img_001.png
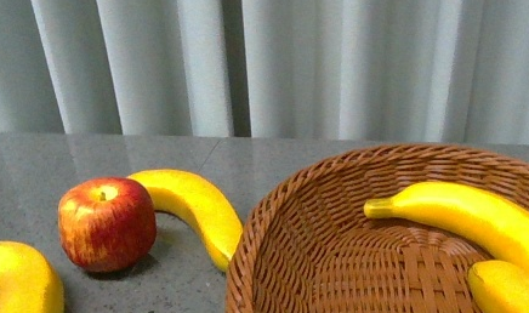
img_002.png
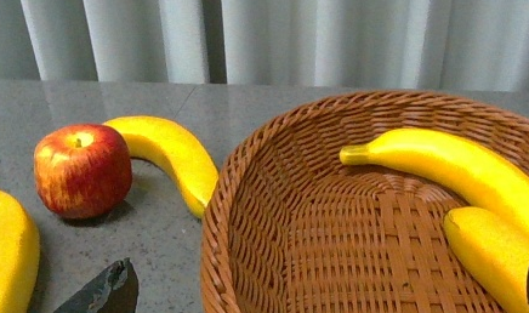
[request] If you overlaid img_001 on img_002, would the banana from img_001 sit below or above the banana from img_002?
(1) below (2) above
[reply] 1
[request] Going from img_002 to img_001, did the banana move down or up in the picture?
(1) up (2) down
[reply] 2
